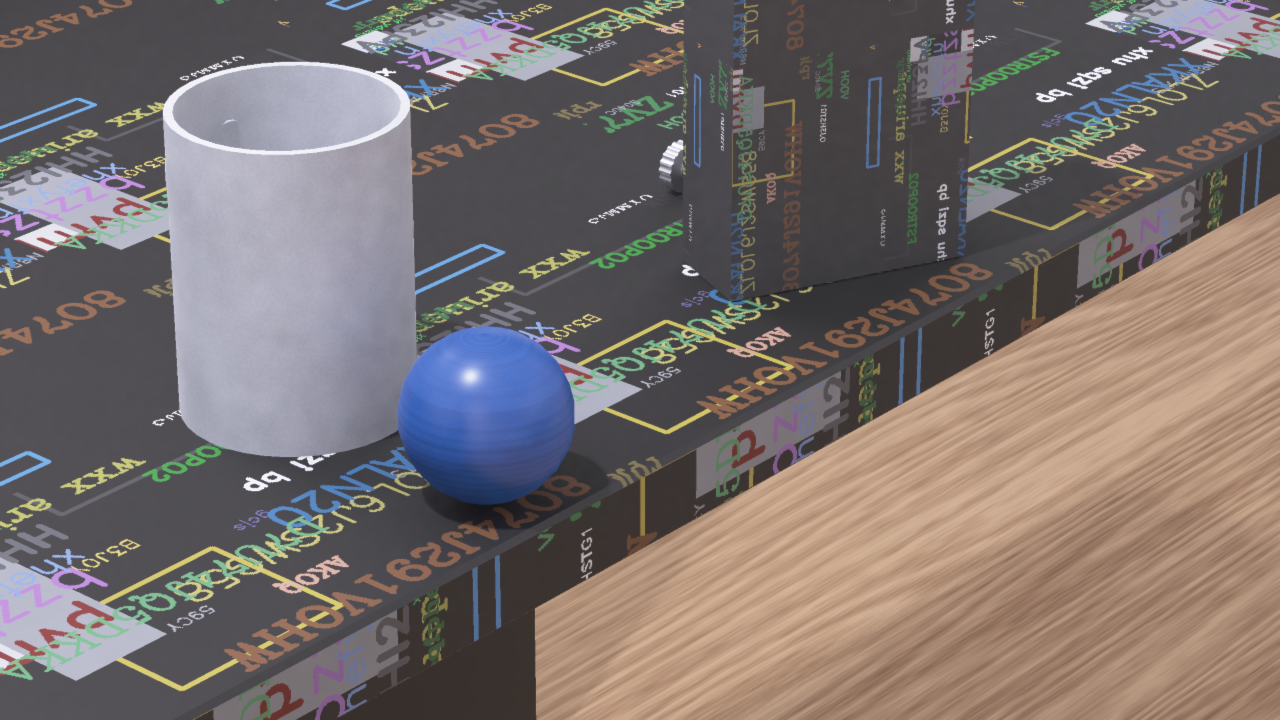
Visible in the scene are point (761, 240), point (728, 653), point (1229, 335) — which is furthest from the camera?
point (1229, 335)

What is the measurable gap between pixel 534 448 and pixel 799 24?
21.4 cm

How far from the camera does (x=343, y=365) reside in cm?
128.1

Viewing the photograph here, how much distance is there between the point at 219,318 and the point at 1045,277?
0.330 m

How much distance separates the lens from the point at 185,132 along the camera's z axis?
1260mm

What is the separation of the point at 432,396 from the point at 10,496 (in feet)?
0.478

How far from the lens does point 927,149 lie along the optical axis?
140.8 centimetres

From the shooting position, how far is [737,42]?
1.356 metres

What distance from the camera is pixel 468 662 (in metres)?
2.425

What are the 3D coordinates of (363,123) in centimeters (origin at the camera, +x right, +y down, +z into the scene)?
(-9.3, -7.9, 131.4)

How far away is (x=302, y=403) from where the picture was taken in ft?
4.207

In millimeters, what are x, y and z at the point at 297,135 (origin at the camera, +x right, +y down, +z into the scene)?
(-116, -76, 1324)

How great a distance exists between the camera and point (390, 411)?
1302mm

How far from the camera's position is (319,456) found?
1.291m

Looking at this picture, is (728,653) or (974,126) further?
(728,653)

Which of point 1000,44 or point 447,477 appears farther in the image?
point 1000,44

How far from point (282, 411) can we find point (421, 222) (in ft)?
0.641
